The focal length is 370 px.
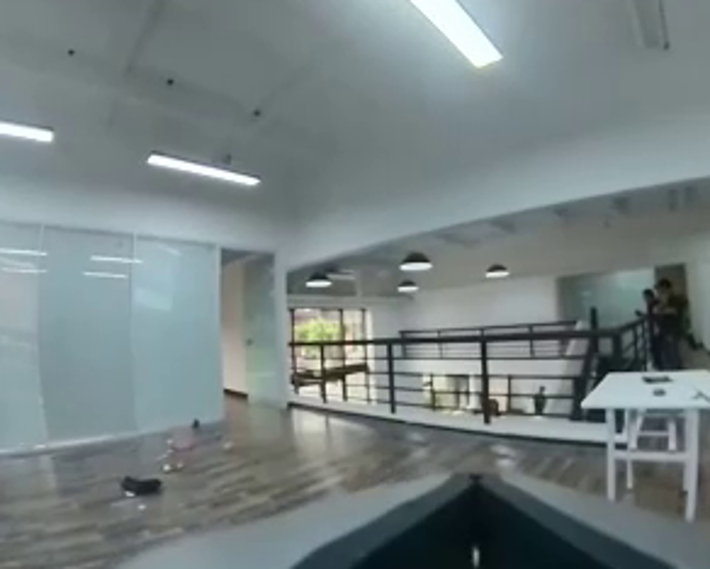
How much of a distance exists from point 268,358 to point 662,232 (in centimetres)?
534.4

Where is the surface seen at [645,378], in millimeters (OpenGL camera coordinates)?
(1516, -502, -1524)

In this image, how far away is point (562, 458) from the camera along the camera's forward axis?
7.446 feet

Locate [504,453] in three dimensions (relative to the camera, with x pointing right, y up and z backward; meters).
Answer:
(1.128, -1.356, -2.583)

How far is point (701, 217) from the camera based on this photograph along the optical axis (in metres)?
3.273

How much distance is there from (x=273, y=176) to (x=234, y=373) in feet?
9.680

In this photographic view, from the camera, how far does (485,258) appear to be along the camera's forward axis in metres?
4.593

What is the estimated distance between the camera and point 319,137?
456.4 cm

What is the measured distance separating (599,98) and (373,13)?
1.942 meters

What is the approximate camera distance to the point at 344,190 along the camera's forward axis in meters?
4.653

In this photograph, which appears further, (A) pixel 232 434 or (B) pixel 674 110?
(A) pixel 232 434

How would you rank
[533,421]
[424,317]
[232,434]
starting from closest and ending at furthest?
[533,421] → [232,434] → [424,317]

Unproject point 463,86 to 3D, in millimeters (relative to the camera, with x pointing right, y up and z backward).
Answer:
(963, 1968, -3310)

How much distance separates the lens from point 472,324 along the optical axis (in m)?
4.501

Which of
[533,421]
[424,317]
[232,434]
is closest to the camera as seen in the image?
[533,421]

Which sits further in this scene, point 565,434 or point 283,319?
point 283,319

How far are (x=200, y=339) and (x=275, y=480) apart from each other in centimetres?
248.4

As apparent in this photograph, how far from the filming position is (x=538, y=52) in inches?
103.91

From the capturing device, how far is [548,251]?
4.080 metres

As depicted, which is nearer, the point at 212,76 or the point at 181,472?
the point at 181,472

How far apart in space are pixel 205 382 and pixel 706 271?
6.338 meters

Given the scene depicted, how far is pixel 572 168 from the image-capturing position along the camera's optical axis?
2585 millimetres

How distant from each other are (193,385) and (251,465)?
1867 millimetres
